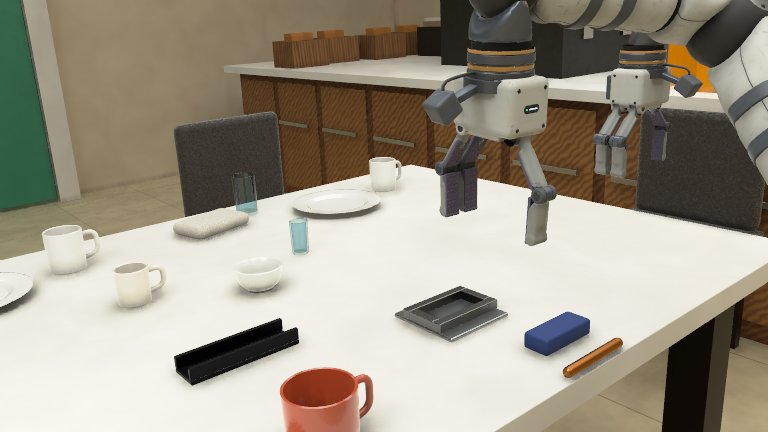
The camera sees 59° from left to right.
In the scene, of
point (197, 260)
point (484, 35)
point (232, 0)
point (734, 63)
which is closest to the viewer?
point (484, 35)

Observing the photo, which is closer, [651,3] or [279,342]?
[651,3]

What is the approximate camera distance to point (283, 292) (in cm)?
140.0

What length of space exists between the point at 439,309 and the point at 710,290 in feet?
1.74

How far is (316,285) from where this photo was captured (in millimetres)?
1429

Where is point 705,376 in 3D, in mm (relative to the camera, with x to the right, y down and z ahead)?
(740, 370, 1568)

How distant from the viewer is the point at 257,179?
118.29 inches

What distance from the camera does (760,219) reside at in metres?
2.45

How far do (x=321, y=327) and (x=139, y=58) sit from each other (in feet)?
15.96

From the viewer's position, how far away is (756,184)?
7.860ft

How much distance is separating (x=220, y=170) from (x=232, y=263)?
4.524 feet

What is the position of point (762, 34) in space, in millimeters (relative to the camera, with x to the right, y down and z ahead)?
(366, -176, 658)

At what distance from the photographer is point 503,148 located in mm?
3389

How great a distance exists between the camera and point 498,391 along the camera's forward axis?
1006 mm

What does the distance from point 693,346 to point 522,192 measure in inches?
26.85

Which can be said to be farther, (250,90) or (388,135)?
(250,90)

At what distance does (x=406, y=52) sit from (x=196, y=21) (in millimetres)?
1810

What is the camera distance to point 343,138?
4385 millimetres

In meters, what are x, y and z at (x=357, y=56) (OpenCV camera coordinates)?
(-0.199, -1.198, 5.114)

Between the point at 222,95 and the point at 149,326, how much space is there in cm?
500.7

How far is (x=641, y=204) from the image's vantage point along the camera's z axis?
2752mm

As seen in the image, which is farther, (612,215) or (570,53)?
(570,53)

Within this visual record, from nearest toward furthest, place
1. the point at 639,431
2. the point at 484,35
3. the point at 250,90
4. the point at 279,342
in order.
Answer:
the point at 484,35
the point at 279,342
the point at 639,431
the point at 250,90
